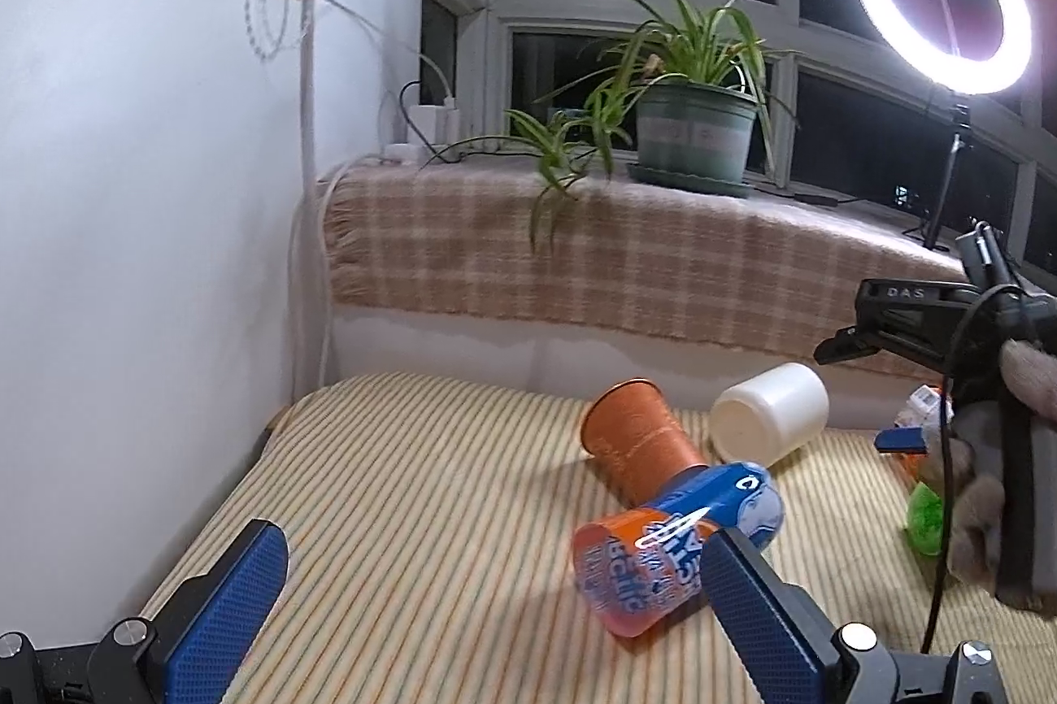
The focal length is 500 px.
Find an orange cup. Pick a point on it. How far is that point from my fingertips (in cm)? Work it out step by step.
Where the fingertips would meet: pixel (487, 518), depth ~ 13.1 cm
Orange cup: pixel (638, 442), depth ~ 31.3 cm
Ahead = object depth - fingertip depth = 31.3 - 13.1 = 18.2 cm
Right of the fingertips ~ 9.7 cm
Down from the fingertips ~ 0.1 cm
Total distance = sqrt(ahead**2 + right**2 + down**2) = sqrt(18.2**2 + 9.7**2 + 0.1**2) = 20.6 cm
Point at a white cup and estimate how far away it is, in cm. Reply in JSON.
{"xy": [772, 415], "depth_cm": 32.5}
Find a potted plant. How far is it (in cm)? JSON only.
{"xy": [691, 125], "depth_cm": 42.7}
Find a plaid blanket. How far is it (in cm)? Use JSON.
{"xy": [610, 255], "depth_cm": 41.8}
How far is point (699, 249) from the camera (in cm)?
39.5
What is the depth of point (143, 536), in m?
0.29
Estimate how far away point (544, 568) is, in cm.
28.2
